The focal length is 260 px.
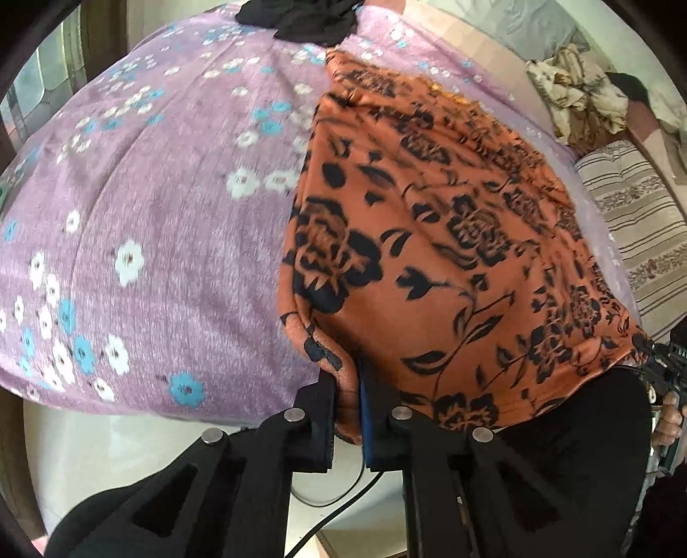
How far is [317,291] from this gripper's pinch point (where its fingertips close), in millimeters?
38

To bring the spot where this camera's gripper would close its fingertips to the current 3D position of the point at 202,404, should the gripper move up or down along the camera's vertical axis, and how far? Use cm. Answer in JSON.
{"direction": "down", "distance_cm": 2.9}

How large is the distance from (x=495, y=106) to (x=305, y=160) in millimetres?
613

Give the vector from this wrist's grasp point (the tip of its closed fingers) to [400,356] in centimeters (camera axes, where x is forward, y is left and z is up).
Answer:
(2.2, -3.5, -0.2)

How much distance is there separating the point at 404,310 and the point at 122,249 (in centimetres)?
18.8

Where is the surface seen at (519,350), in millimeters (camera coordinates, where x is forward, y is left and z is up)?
(178, -147, -46)

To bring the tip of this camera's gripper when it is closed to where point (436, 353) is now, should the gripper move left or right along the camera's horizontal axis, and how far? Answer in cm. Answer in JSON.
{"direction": "right", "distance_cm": 6.0}

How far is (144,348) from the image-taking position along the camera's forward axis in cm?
12.0

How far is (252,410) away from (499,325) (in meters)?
0.18

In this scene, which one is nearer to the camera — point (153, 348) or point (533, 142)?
point (153, 348)

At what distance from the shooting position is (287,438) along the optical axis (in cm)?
6.5

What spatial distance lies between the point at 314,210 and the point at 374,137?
124 mm

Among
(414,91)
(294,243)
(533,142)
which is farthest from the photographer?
(533,142)

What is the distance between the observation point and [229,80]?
20.5cm

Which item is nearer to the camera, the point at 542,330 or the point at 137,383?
the point at 137,383

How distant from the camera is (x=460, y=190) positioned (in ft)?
0.73

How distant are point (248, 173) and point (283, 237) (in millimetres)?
62

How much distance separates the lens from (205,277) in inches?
5.47

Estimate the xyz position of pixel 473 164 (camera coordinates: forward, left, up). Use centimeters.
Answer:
(25.8, -15.7, 15.4)

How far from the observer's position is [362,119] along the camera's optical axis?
23.2cm

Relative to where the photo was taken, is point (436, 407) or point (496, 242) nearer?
point (436, 407)

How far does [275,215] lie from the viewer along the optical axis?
6.35 inches

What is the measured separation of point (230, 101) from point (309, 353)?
0.827ft

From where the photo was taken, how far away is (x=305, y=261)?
0.452 feet

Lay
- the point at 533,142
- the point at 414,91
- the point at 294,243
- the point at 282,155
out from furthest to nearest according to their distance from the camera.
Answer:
the point at 533,142, the point at 414,91, the point at 282,155, the point at 294,243

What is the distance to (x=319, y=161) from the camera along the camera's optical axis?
178mm

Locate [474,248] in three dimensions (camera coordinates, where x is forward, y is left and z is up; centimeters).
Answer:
(19.5, -10.8, 3.8)
